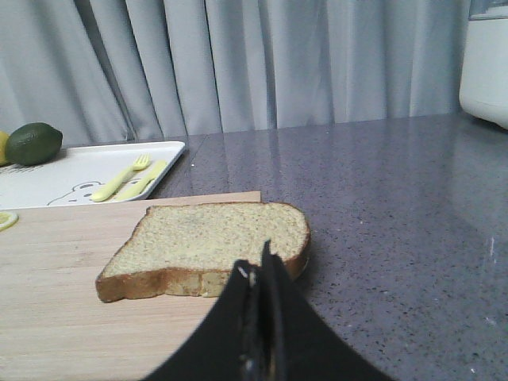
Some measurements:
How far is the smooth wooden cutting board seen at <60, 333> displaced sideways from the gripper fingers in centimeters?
Left: 11.8 centimetres.

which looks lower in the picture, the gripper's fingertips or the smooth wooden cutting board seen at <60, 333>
The smooth wooden cutting board seen at <60, 333>.

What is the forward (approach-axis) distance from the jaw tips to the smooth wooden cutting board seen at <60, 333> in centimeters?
9.1 centimetres.

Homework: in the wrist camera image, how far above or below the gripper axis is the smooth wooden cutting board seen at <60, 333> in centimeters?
Down: 9.8 centimetres.

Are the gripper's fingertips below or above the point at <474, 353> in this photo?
Above.

